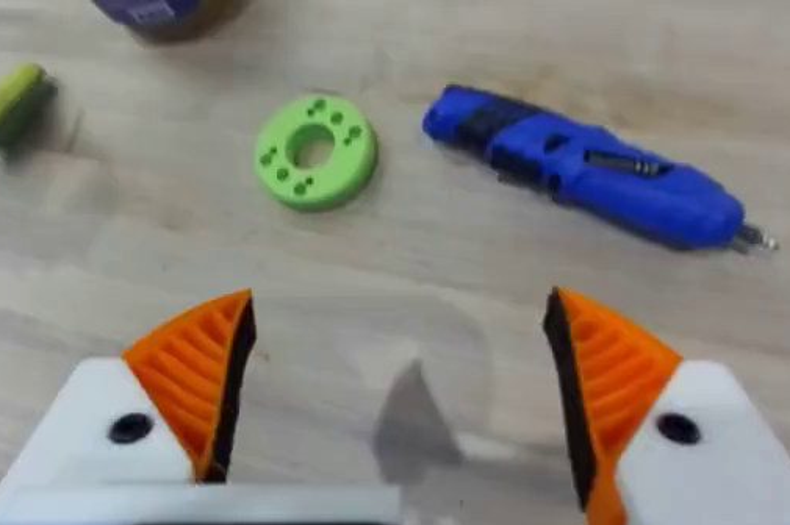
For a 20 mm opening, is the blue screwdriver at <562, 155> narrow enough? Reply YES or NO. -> NO
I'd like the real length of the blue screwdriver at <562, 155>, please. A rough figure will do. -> 9 in
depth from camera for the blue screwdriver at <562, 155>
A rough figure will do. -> 14 in
